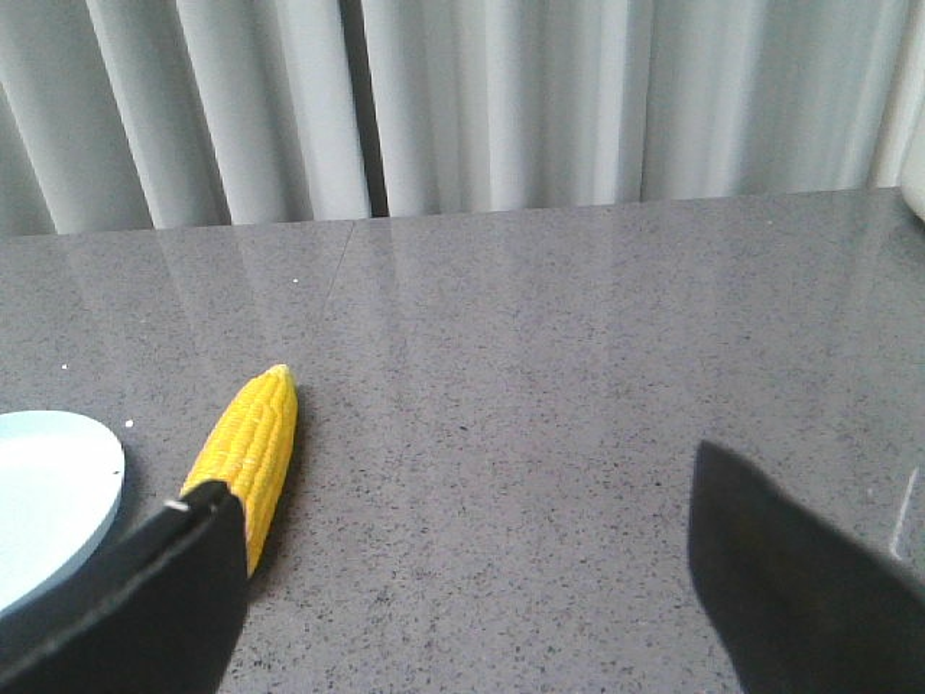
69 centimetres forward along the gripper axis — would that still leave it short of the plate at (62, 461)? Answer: nope
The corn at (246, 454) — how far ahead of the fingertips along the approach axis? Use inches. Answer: Something like 9.5 inches.
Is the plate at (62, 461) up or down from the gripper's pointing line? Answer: It's down in the gripper's frame.
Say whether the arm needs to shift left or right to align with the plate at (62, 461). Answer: From what I can see, left.
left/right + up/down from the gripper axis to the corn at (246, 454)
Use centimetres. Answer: Shift 12.0 centimetres left and 12.9 centimetres down.
